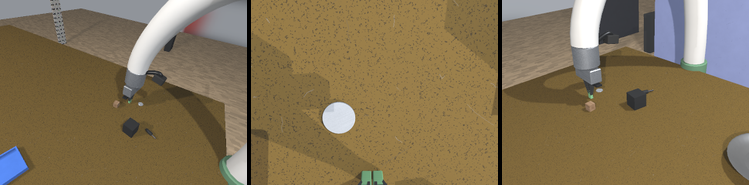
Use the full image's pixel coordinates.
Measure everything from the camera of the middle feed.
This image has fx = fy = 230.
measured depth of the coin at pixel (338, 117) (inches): 6
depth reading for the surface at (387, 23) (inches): 5
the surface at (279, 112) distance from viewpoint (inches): 6
